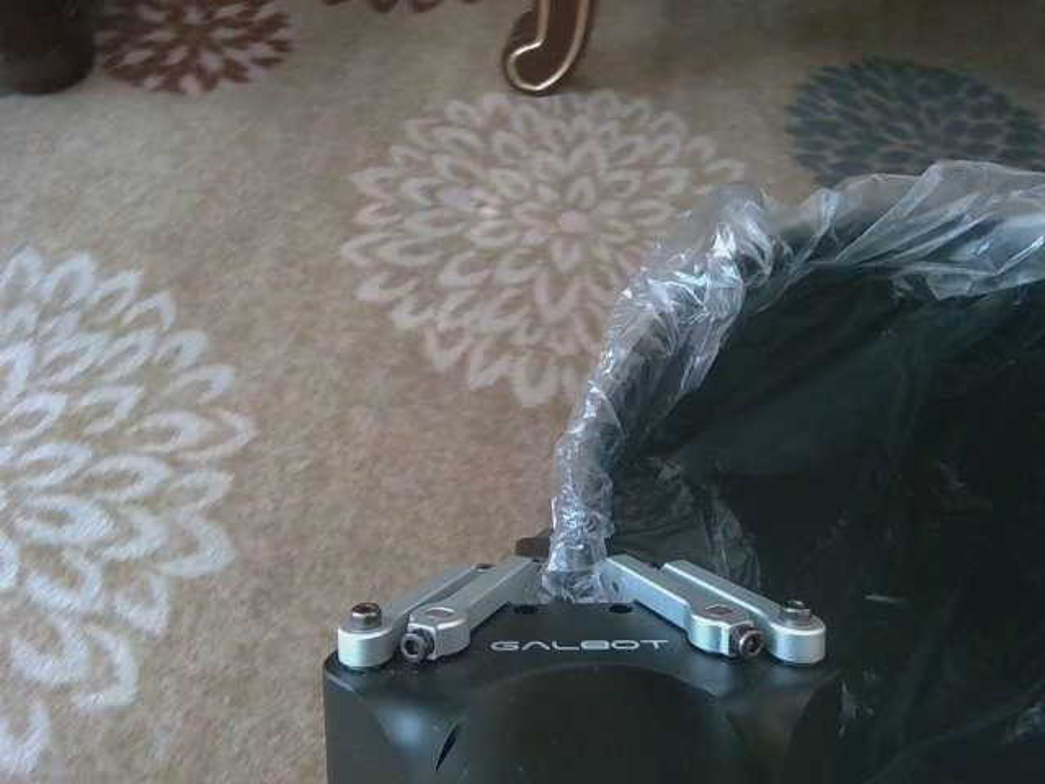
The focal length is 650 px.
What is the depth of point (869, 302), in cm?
19.6
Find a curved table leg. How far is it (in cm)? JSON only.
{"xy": [549, 33], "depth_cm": 68.6}
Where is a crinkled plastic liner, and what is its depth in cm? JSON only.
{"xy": [952, 232], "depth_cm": 17.5}
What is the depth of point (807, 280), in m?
0.185
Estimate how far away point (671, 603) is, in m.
0.140
